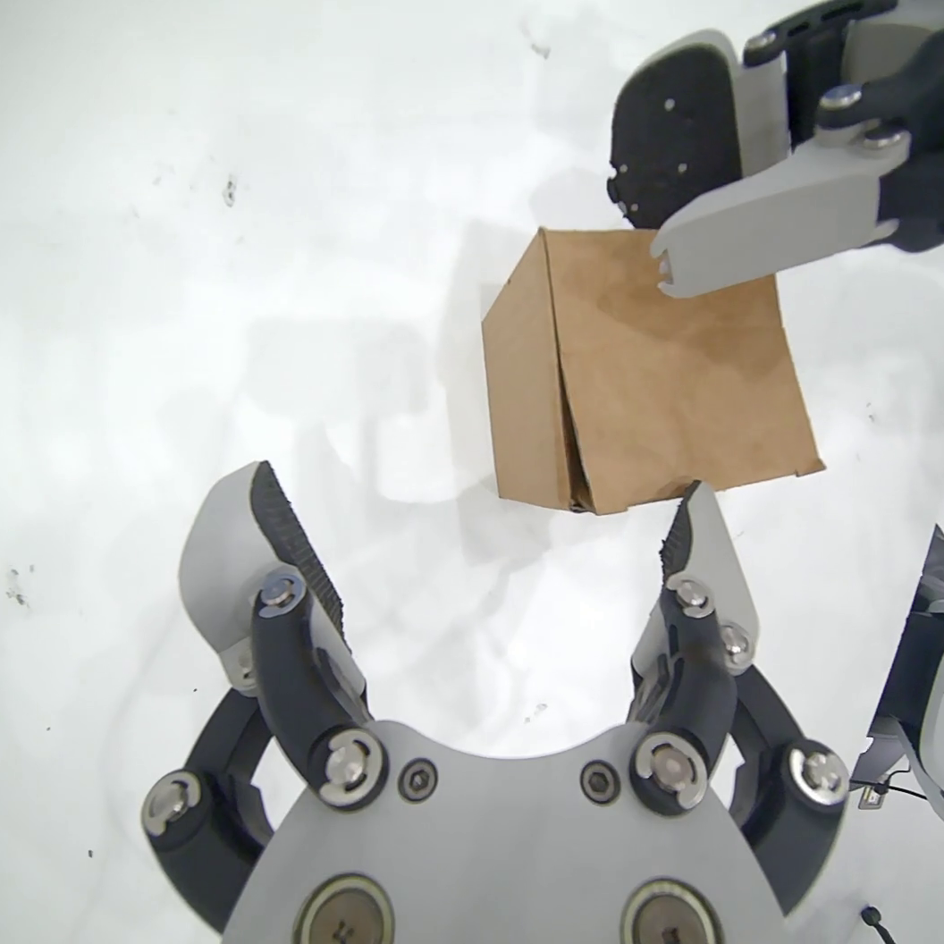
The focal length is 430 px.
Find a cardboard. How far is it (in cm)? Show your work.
Pixel: (619, 391)
Edges: (611, 232), (665, 498)
Apparent size = √((665 - 611)² + (498 - 232)²) = 271 px
Real size ≈ 7.8 cm
Depth = focal length × real size / apparent size = 430 × 7.8 / 271 = 12.4 cm
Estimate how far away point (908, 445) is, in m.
0.271
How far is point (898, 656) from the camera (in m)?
0.615
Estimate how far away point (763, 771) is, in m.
0.069
